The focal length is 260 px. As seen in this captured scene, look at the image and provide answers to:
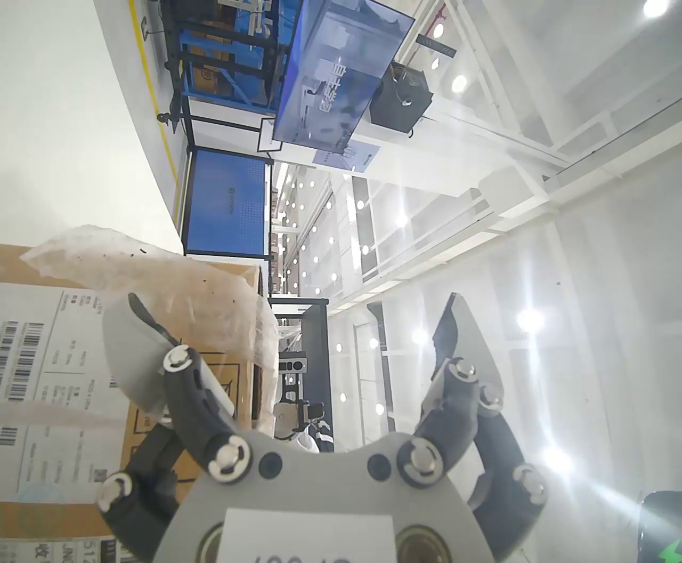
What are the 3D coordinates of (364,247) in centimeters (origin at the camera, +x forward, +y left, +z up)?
(579.9, -87.6, 86.9)

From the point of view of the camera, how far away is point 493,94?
3.694 m

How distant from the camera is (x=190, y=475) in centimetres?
11.2

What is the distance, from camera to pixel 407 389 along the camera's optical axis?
5.099 m

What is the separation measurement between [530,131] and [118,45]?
5.058 metres

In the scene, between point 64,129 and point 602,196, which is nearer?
point 64,129

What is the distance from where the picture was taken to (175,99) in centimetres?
228.7

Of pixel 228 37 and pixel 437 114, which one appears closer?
pixel 228 37

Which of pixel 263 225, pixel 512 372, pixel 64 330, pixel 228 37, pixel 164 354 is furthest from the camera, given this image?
pixel 512 372

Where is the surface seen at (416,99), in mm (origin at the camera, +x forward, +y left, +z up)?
(3159, -1162, 2377)

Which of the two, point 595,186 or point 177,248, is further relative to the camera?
point 595,186

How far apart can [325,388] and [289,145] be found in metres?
3.134

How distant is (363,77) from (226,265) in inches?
104.99

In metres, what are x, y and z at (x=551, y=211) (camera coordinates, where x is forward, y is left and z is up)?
(4.152, -3.851, 1.264)

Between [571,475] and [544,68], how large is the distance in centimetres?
602.5

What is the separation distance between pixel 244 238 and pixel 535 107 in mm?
4650

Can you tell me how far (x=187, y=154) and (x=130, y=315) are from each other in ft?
13.170

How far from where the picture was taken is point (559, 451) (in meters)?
3.650

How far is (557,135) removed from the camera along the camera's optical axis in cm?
352.3

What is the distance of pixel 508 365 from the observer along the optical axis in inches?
171.59

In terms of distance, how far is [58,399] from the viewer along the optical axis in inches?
4.24

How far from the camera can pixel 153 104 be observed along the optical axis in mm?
1980

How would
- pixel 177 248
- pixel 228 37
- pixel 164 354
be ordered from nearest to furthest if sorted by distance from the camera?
pixel 164 354 < pixel 177 248 < pixel 228 37
